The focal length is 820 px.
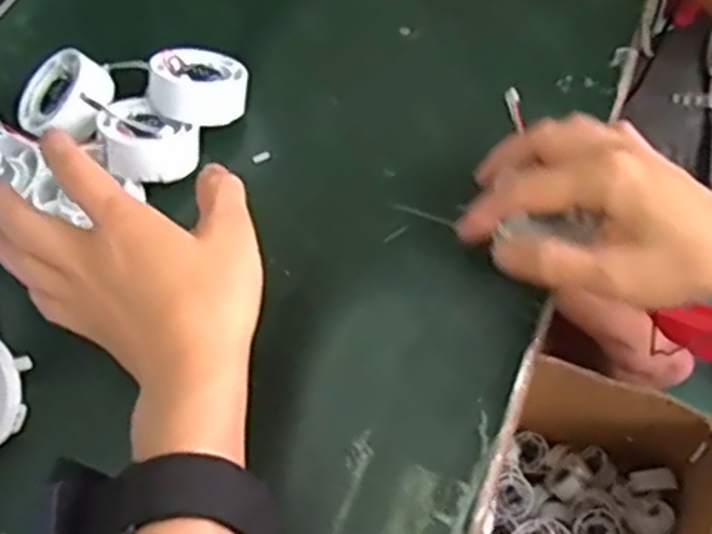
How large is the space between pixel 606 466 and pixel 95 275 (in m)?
0.825

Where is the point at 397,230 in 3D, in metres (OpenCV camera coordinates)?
(0.022, -0.020, 0.438)

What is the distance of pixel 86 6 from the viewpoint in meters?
0.557

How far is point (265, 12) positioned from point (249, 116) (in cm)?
8.9

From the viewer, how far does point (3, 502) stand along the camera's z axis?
1.288 feet

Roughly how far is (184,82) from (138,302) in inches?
6.72

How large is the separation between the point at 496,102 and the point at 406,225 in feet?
0.328

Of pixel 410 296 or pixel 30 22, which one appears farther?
pixel 30 22

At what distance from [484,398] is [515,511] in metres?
0.655

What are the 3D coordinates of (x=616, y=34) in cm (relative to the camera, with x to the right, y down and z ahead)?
(16.0, -14.3, 49.3)

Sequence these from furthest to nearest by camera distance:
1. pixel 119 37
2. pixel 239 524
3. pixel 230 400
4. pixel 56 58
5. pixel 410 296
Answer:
pixel 119 37 > pixel 56 58 > pixel 410 296 > pixel 230 400 > pixel 239 524

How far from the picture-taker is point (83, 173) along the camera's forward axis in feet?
1.184

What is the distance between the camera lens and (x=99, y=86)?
18.61 inches

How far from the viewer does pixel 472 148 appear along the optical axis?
1.504ft

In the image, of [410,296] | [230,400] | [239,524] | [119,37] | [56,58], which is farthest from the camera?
[119,37]

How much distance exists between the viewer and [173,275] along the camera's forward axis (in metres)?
0.324

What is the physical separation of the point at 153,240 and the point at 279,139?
16.2 cm

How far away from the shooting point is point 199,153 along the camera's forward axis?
1.514ft

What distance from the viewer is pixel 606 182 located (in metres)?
0.361

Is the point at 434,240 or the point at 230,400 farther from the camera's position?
the point at 434,240

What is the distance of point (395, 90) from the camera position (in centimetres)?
48.9

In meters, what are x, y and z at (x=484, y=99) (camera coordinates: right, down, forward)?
(0.076, -0.099, 0.478)

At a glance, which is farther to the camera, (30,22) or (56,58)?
(30,22)
